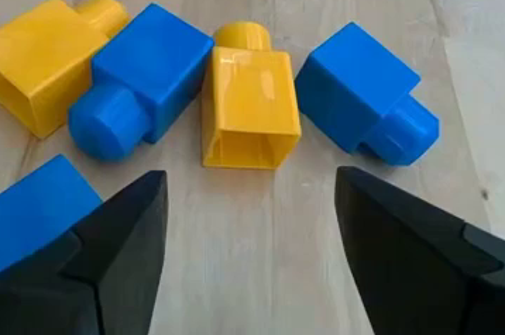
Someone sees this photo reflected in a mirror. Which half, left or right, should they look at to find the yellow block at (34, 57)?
Right.
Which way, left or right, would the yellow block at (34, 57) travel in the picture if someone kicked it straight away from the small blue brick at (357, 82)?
Left.
